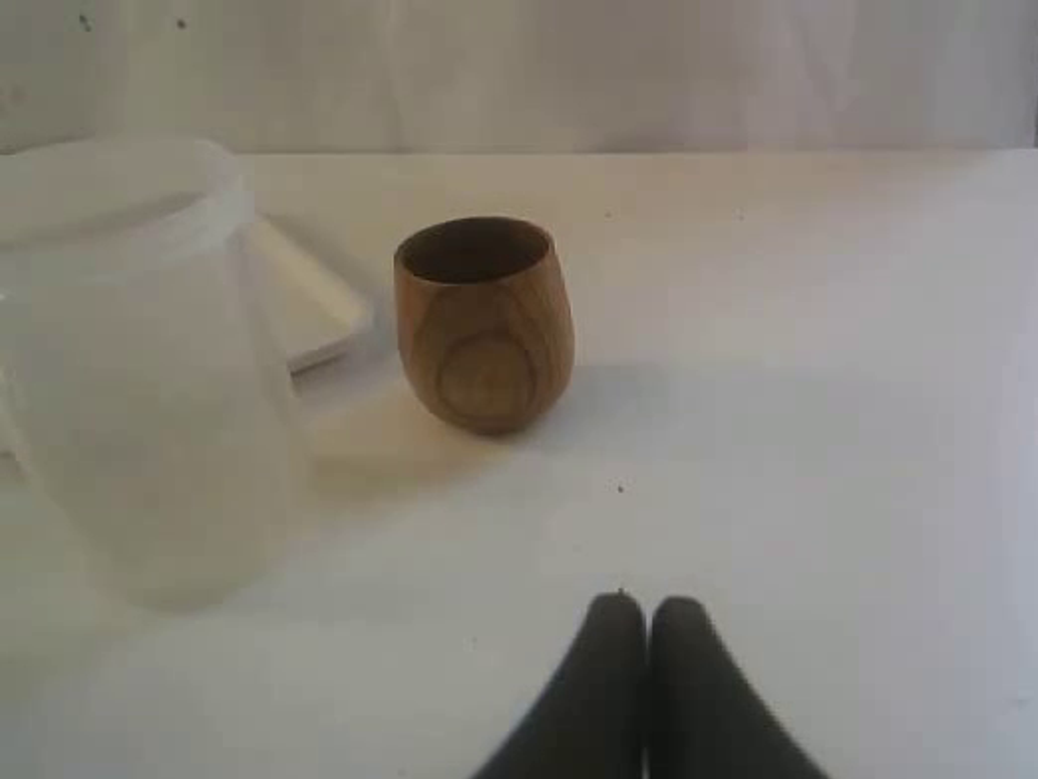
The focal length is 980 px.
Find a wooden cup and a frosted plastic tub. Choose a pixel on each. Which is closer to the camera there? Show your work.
Wooden cup: pixel (486, 320), depth ~ 41.9 cm
Frosted plastic tub: pixel (130, 356), depth ~ 31.1 cm
Depths: 31.1 < 41.9
Closer: frosted plastic tub
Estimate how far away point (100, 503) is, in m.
0.34
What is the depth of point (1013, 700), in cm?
32.5
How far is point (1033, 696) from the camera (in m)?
0.33
